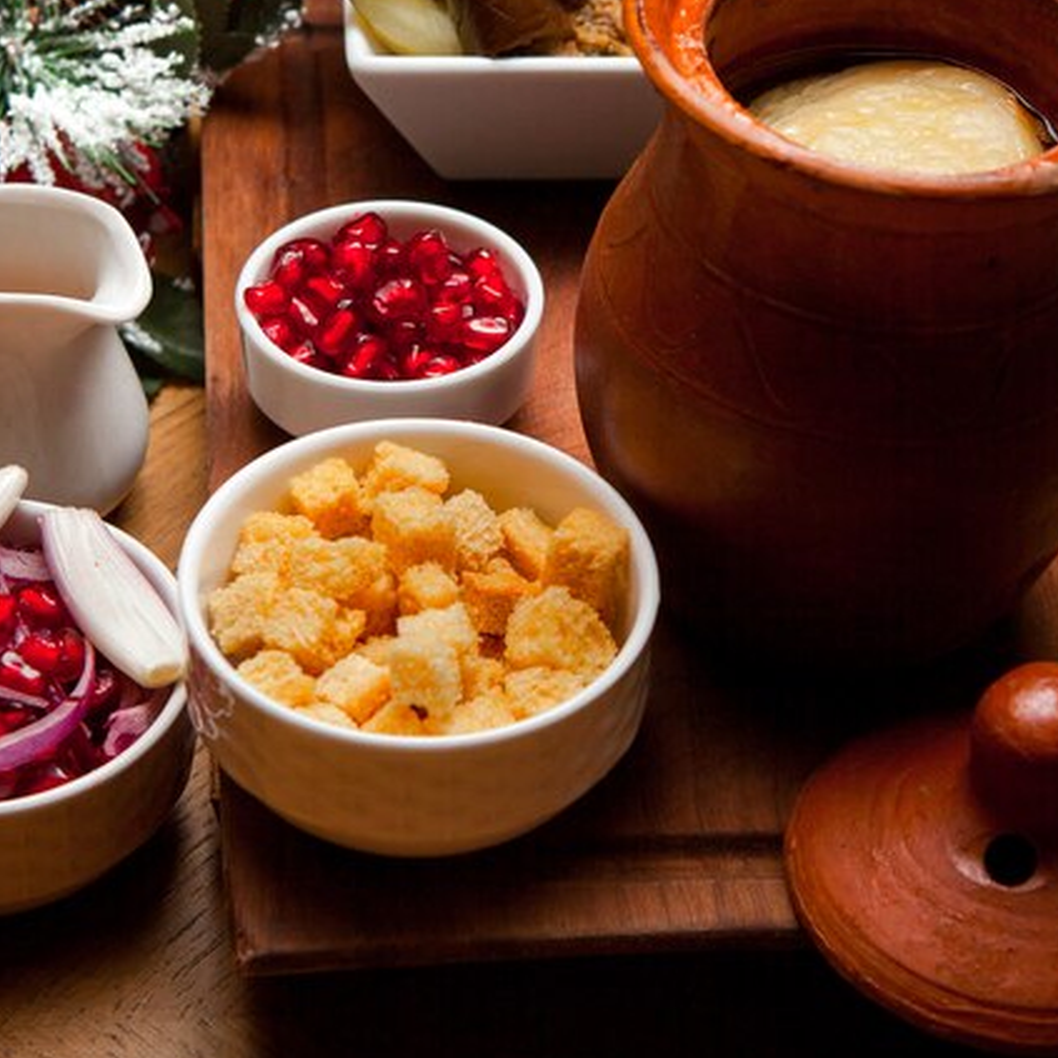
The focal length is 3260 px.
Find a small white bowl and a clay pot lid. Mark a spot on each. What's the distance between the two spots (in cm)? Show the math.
Small white bowl: pixel (418, 766), depth ~ 70.6 cm
Clay pot lid: pixel (1016, 874), depth ~ 72.3 cm
Difference across the image ~ 13.5 cm
Depth difference = 72.3 - 70.6 = 1.7 cm
Total distance = sqrt(difference across the image**2 + depth difference**2) = sqrt(13.5**2 + 1.7**2) = 13.6 cm
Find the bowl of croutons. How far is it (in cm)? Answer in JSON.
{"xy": [418, 634], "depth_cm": 72.2}
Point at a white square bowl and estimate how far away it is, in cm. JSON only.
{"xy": [508, 88], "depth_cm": 89.5}
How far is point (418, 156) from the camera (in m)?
0.953
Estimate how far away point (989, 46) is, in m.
0.768
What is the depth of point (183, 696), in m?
0.753
